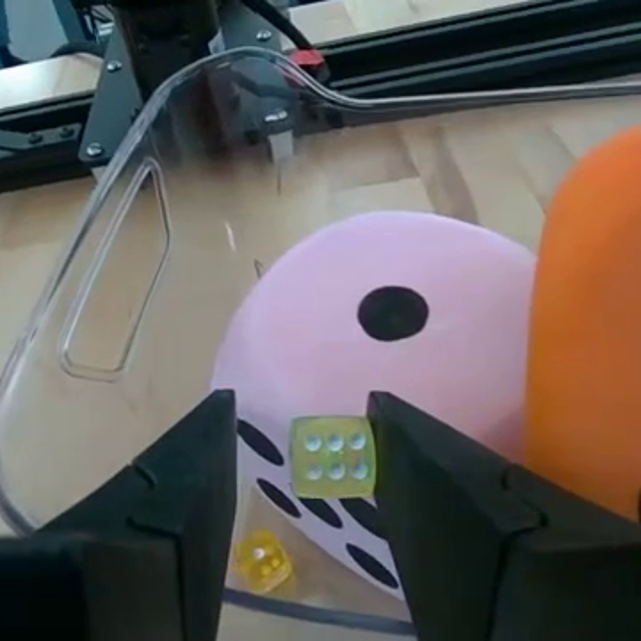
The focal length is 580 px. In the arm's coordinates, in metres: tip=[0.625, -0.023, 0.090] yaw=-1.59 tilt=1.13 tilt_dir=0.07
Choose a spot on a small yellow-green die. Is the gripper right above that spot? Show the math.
Small yellow-green die: at (332, 456)
Where the gripper would land: (348, 589)
Error right in the picture ≈ 0.003 m
Error up in the picture ≈ -0.011 m, after correcting for the viewing angle (in raw pixels, the point is above the landing spot)
Picture right, in the arm's axes = (cos(yaw), sin(yaw)) = (cos(-1.59), sin(-1.59)) = (-0.019, -1.000)
Picture up, in the arm's axes = (-sin(yaw), cos(yaw)) = (1.000, -0.019)
Move = error right * picture right + error up * picture up = 0.003 * (-0.019, -1.000) + (-0.011) * (1.000, -0.019) = (-0.011, -0.003) m
Target = tip + move = (0.625, -0.023) + (-0.011, -0.003) = (0.614, -0.026) m
Length of the move = sqrt((-0.011)^2 + (-0.003)^2) = 0.011 m
Lined up (within 0.02 m)? 0.011 < 0.02, so yes
